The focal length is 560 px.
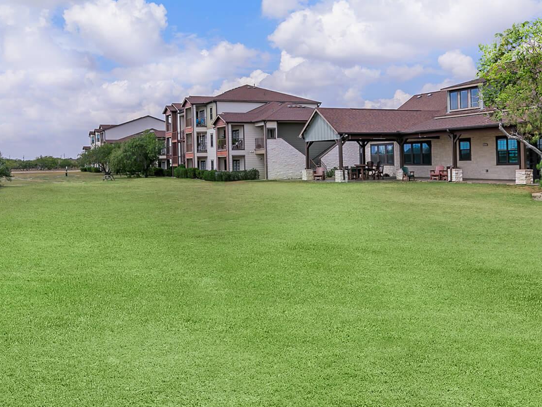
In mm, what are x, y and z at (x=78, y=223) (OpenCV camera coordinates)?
(-6039, 600, 17370)

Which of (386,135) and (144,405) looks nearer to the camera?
(144,405)

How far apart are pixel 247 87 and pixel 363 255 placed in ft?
155

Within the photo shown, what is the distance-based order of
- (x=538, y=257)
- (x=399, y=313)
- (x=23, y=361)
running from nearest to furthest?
(x=23, y=361) → (x=399, y=313) → (x=538, y=257)

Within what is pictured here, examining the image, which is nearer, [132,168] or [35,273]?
[35,273]

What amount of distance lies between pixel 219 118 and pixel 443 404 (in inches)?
1837

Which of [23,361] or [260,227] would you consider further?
[260,227]

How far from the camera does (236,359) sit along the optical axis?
5.97m

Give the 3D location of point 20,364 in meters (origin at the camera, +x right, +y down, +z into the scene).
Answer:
(-2.61, 1.66, 5.84)

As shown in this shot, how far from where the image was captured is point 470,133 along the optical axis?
112 feet

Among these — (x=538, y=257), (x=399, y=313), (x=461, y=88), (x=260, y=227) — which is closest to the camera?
(x=399, y=313)

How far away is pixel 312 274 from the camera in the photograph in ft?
32.3

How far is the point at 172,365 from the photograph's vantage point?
583 centimetres

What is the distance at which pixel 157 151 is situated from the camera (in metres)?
56.9

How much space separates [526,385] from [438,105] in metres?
40.4

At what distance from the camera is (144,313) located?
25.1ft

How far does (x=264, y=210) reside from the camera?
2066 cm

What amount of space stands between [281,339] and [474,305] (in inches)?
117

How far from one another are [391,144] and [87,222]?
29.8 m

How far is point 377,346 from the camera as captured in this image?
6361 millimetres

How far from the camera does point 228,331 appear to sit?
6857 millimetres

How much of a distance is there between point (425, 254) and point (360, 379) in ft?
21.5

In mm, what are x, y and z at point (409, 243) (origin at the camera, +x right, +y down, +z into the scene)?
(3070, 873, 12889)
